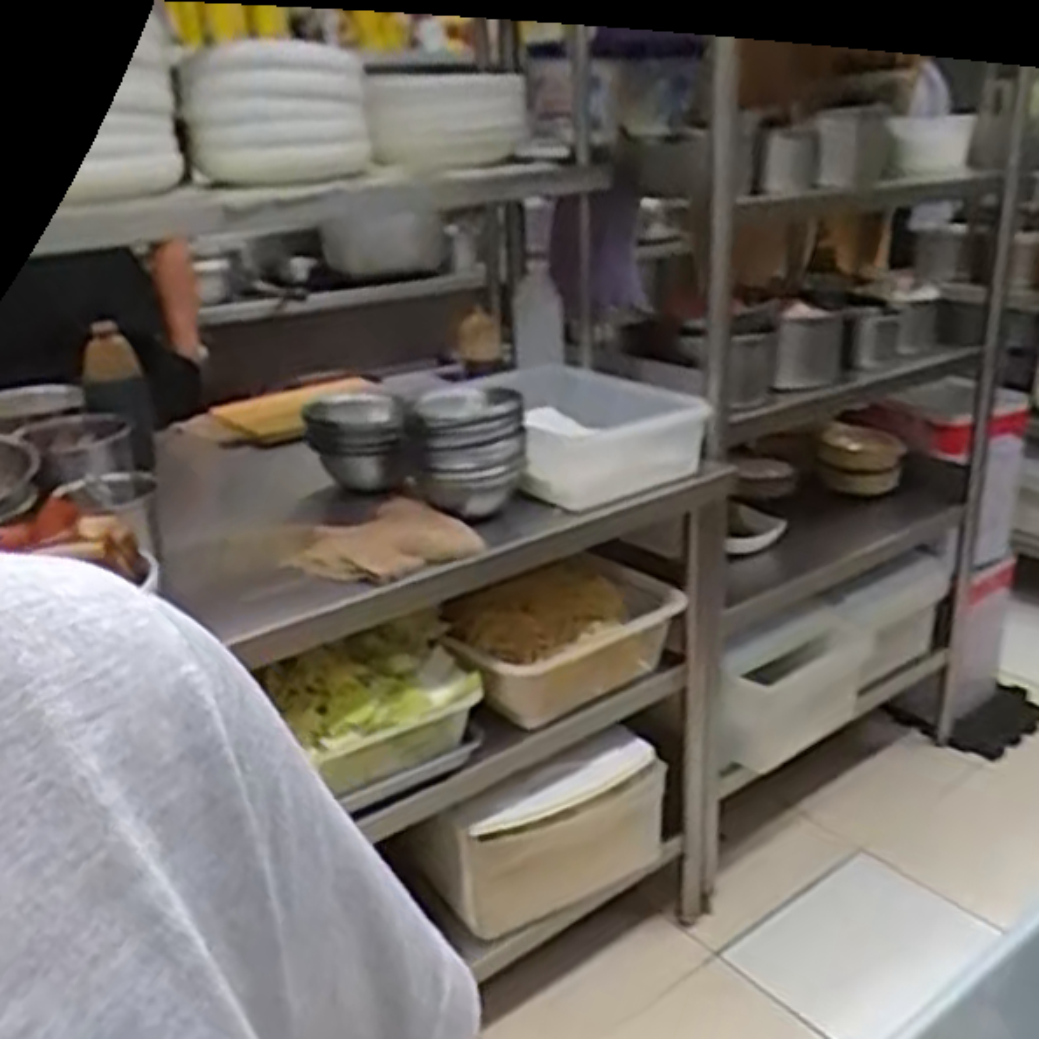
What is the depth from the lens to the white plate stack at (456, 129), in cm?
136.5
